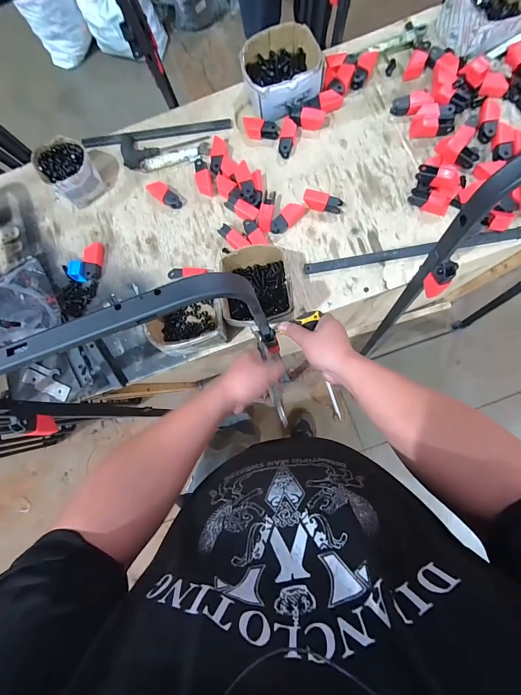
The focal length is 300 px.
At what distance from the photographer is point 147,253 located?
70.9cm

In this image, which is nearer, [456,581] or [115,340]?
[456,581]

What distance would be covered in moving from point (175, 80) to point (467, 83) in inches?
71.03

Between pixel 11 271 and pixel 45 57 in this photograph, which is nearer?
pixel 11 271

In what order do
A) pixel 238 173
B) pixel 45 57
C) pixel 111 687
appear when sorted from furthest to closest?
pixel 45 57
pixel 238 173
pixel 111 687

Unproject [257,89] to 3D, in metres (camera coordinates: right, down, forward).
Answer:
(-0.006, -0.571, 0.665)

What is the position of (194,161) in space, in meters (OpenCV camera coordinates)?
(-0.156, -0.442, 0.712)

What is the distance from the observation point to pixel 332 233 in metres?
0.68

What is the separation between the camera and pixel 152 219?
2.365 ft

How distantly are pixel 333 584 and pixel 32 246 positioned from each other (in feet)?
2.93

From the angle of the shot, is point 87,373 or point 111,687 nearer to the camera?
point 111,687

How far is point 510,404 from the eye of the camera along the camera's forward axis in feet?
4.70

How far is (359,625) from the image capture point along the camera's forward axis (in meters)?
0.19

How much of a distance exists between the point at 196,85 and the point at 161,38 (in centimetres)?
34.8

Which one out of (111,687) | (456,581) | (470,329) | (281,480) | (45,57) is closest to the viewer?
(111,687)

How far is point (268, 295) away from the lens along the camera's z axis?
0.64 m

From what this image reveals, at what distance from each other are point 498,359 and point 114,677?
169.5 centimetres

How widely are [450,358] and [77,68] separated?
2.76 metres

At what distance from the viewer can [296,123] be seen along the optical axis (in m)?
0.71

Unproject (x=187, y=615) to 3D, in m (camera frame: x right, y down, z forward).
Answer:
(-0.048, 0.178, 0.199)

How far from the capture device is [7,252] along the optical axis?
0.74 metres

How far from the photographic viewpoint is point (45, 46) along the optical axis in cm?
176.4

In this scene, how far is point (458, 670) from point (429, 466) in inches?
7.85
